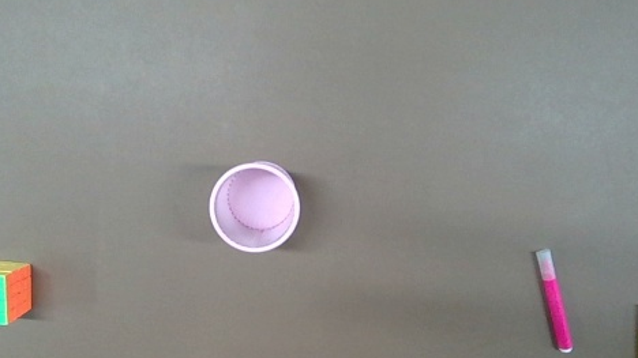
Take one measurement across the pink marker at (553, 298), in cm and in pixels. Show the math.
Physical size ≈ 13.0 cm
Edge pixels: (542, 249), (566, 351)
Apparent size = sqrt((566 - 542)^2 + (351 - 249)^2) = 105 px
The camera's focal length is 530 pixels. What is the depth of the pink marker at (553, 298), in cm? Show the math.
Distance = focal length * physical size / apparent size = 530 * 13.0 / 105 = 65.6 cm
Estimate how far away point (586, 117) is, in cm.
59.1
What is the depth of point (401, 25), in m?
0.579
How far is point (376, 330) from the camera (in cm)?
64.8
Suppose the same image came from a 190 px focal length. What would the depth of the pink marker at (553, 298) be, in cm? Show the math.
Distance = focal length * physical size / apparent size = 190 * 13.0 / 105 = 23.5 cm
